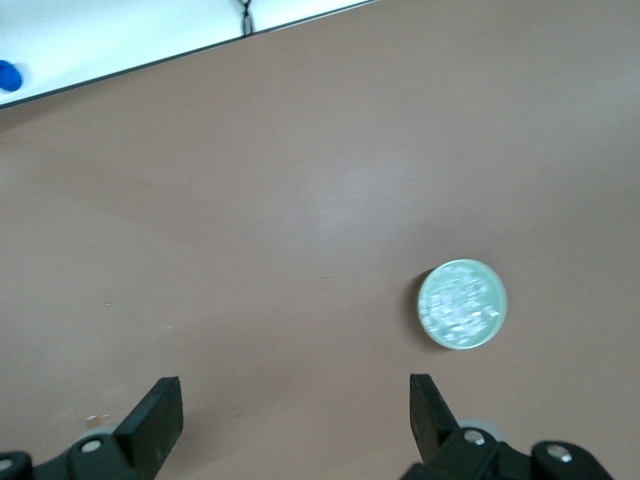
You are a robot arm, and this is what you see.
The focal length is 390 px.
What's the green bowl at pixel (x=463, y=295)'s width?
It measures about 13.7 centimeters.
